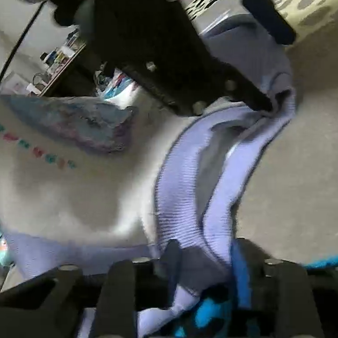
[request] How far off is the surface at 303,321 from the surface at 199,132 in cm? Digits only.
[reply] 15
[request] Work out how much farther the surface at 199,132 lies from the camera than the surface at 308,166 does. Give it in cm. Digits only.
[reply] 6
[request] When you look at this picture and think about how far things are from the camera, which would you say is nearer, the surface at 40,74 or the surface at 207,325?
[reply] surface at 207,325
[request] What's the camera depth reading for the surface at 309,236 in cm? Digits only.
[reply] 12
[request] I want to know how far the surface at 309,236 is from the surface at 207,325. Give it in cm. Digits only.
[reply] 6
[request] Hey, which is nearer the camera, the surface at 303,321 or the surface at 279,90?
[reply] surface at 303,321
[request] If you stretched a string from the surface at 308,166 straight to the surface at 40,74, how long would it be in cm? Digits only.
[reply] 215
